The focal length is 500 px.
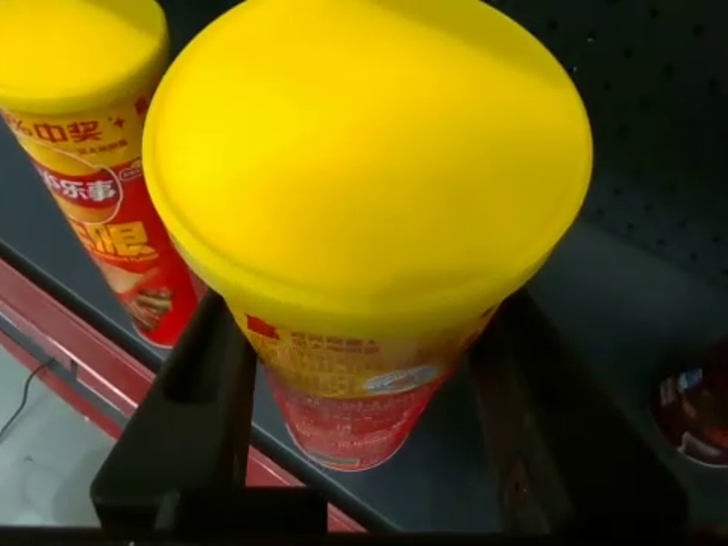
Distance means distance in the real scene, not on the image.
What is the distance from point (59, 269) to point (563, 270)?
38.4cm

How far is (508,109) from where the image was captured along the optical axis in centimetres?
7.9

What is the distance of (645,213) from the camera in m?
0.424

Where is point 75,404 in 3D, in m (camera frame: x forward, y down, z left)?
(1.146, 0.311, 0.682)

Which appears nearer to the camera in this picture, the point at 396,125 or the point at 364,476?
the point at 396,125

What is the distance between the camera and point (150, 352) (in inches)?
13.06

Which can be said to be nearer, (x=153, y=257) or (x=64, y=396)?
(x=153, y=257)

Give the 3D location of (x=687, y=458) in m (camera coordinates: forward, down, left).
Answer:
(0.341, 0.117, -0.202)

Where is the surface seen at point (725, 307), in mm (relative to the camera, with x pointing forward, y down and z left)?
(418, 26, -275)

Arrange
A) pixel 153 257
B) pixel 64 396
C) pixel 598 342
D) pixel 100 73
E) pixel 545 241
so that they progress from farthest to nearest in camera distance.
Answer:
pixel 64 396
pixel 598 342
pixel 153 257
pixel 100 73
pixel 545 241

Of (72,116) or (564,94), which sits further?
(72,116)

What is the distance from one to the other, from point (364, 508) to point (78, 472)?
1.106m

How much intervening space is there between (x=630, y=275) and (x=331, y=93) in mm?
406

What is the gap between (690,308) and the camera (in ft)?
1.353

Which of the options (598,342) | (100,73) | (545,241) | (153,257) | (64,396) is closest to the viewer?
(545,241)

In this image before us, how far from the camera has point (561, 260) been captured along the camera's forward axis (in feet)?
1.378

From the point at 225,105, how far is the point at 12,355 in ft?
4.829

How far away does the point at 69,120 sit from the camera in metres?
0.160

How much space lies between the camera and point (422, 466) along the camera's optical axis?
0.314 m

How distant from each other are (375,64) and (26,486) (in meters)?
1.394

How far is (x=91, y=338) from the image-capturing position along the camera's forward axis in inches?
13.27

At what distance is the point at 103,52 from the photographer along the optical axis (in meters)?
0.162

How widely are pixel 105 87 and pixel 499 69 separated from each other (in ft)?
0.426
